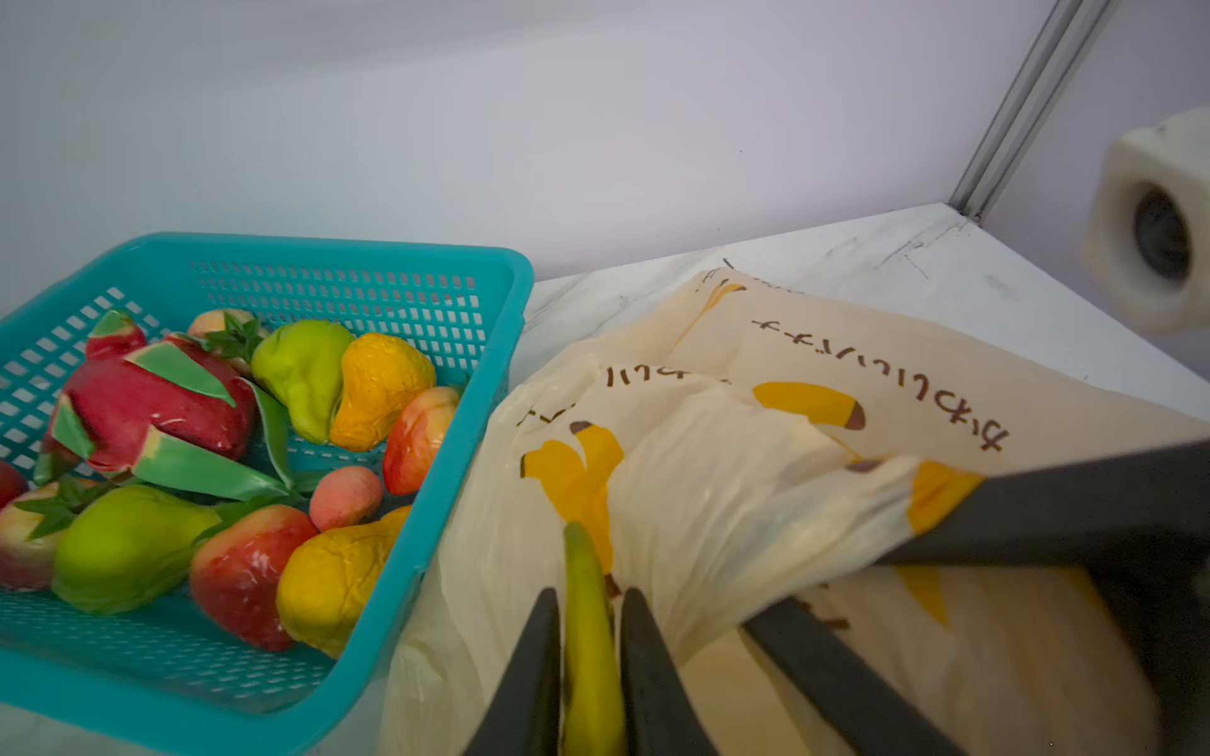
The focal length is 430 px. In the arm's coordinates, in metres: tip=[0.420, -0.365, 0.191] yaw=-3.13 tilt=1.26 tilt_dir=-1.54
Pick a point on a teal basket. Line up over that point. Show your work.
Teal basket: pixel (145, 675)
Spot straight below the gripper: (590, 617)
Offset right in the picture ≈ -0.170 m
Offset up in the picture ≈ 0.009 m (measured parallel to the ground, though from here the point appears below the landing spot)
Picture right, in the arm's axes = (cos(yaw), sin(yaw)) = (cos(-3.13), sin(-3.13)) = (-1.000, -0.012)
Picture up, in the arm's axes = (-sin(yaw), cos(yaw)) = (0.012, -1.000)
Move = offset right × picture right + offset up × picture up = -0.170 × (-1.000, -0.012) + 0.009 × (0.012, -1.000) = (0.170, -0.007) m
Target = tip + move = (0.420, -0.365) + (0.170, -0.007) = (0.590, -0.372) m
Distance to move = √(0.170² + (-0.007)²) = 0.170 m
Already lined up (within 0.02 m)? 0.170 ≥ 0.02, so no
